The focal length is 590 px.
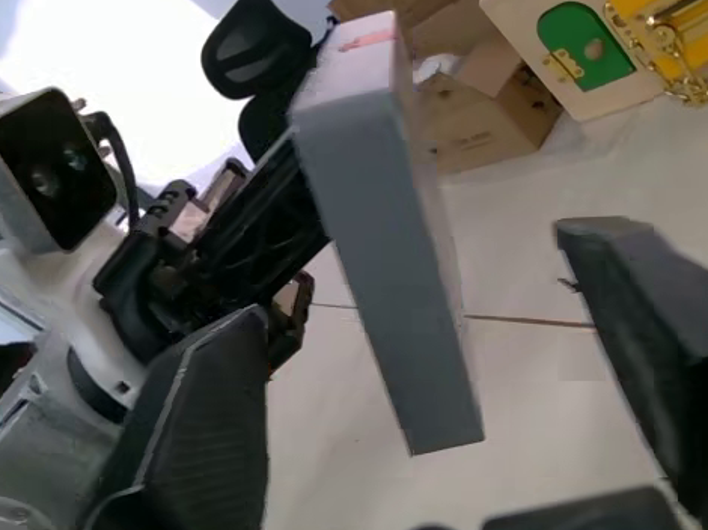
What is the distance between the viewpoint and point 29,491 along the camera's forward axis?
199 mm

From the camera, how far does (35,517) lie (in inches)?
7.77

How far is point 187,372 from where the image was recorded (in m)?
0.08

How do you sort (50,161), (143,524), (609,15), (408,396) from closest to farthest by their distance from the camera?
(143,524) → (408,396) → (50,161) → (609,15)

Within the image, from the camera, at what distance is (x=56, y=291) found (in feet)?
0.53

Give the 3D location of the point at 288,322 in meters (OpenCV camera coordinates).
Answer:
(-0.018, 0.017, 0.172)

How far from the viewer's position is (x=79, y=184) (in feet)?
0.54

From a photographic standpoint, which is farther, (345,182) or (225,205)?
(225,205)

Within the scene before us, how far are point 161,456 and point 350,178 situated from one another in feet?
0.15

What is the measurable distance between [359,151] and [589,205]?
0.35 m

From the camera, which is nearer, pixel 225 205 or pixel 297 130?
pixel 297 130

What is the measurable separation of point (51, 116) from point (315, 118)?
0.11 meters

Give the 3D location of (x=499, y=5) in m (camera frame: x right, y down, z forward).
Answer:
(0.105, -0.186, 0.420)

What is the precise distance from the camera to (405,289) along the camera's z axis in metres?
0.10

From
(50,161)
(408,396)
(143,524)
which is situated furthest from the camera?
(50,161)

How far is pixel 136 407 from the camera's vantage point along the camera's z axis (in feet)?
0.25

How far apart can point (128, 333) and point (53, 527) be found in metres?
0.08

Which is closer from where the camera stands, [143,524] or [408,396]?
[143,524]

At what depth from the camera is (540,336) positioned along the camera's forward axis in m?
0.33

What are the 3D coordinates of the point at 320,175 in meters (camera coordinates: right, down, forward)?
(-0.005, -0.013, 0.087)

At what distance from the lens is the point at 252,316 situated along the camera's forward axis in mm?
104

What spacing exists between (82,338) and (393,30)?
0.380 ft

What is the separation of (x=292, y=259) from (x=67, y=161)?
0.221 ft
